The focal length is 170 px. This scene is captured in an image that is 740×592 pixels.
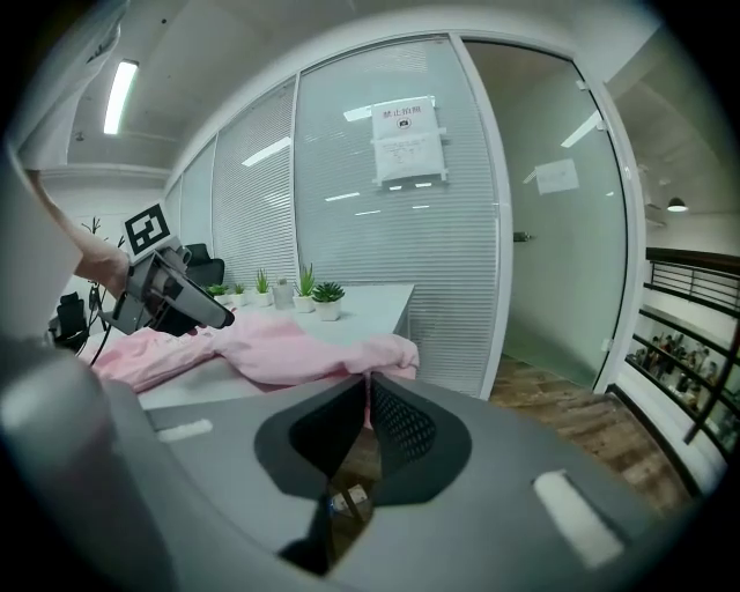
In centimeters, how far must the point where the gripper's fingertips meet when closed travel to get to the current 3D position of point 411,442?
5.2

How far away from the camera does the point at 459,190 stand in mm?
687

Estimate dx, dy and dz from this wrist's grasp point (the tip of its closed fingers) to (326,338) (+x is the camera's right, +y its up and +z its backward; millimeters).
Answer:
(-73, -35, -199)

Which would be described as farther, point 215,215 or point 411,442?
point 215,215

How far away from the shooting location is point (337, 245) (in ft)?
3.04

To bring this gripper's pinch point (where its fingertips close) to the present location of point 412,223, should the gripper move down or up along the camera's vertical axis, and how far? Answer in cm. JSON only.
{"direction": "up", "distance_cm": 36.4}

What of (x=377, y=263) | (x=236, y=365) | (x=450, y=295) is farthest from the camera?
(x=377, y=263)

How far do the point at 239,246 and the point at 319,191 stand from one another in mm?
836

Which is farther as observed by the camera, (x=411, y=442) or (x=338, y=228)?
(x=338, y=228)

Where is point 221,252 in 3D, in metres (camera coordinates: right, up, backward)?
(-1.362, 0.336, -1.295)

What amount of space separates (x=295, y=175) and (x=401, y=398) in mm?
1229

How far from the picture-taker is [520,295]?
1139mm

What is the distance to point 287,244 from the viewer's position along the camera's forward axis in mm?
1026

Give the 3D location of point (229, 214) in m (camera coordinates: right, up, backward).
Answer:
(-1.189, 0.632, -1.171)

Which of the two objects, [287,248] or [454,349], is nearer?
[454,349]

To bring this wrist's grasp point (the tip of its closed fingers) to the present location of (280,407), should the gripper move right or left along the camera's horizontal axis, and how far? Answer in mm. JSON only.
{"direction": "left", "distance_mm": 32}

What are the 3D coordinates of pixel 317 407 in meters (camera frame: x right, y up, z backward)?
(-0.023, -0.051, -0.066)

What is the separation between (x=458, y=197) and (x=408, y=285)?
1.538ft

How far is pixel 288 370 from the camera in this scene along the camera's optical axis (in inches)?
7.52

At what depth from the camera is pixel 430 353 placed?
88.9cm

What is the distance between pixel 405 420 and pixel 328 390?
4.1cm

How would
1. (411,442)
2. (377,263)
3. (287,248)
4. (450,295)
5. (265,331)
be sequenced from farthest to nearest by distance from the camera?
(287,248) > (377,263) > (450,295) > (265,331) > (411,442)

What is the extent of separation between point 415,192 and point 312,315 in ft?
2.32

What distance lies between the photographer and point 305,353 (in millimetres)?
233

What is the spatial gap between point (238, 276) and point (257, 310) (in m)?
1.05

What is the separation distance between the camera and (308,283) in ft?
1.54

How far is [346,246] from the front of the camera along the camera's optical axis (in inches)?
35.89
